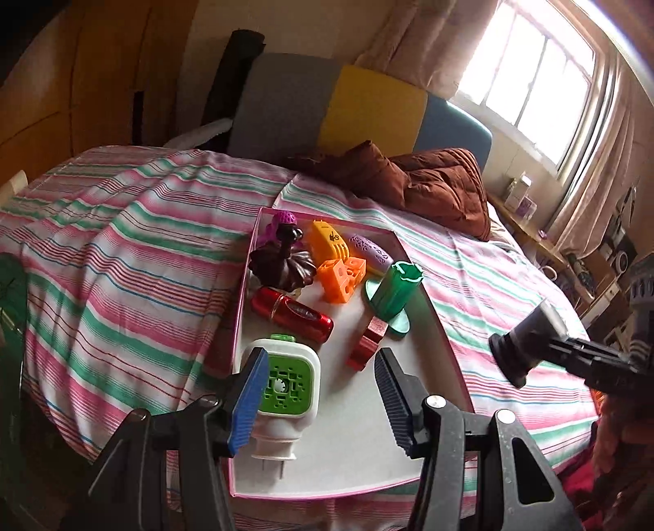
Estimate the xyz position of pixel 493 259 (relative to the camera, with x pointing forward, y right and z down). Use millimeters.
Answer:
(496, 410, -62)

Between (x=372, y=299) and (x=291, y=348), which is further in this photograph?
(x=372, y=299)

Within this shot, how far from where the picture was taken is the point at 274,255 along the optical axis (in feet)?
0.737

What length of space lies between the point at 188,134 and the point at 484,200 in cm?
92.5

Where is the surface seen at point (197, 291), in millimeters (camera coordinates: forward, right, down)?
(223, -120, 6)

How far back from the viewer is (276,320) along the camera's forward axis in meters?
0.203

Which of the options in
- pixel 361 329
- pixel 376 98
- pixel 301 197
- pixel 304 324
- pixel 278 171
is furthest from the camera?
pixel 376 98

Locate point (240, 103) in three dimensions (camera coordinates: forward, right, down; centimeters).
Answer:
(80.6, -33.7, -76.1)

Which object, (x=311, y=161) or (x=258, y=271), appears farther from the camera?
(x=311, y=161)

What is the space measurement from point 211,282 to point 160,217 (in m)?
0.157

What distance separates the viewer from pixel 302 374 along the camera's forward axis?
0.141 metres

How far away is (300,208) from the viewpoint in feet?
1.238

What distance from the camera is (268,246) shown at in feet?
0.772

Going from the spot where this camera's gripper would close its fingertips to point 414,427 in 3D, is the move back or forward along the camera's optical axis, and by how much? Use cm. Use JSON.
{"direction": "back", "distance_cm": 6.3}

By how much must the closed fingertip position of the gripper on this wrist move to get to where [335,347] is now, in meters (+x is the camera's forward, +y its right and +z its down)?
(0.085, 0.013, 0.020)

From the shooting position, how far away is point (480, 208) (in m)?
0.544

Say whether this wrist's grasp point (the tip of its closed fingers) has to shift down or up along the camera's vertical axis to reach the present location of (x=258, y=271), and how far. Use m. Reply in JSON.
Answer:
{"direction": "up", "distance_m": 0.048}

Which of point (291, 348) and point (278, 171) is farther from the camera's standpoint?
point (278, 171)

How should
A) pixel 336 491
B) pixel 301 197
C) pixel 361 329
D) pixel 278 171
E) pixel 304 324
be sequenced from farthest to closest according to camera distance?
pixel 278 171
pixel 301 197
pixel 361 329
pixel 304 324
pixel 336 491

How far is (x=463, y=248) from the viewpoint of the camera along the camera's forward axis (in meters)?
0.463

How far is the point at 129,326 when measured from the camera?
6.82 inches

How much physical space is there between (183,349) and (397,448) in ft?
0.616

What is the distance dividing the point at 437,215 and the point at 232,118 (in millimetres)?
914

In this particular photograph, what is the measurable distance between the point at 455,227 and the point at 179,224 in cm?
55.2

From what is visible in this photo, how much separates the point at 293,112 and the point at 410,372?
1.003 meters

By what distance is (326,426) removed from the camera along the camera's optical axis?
16.4cm

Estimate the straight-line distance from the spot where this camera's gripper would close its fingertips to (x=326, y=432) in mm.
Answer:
78
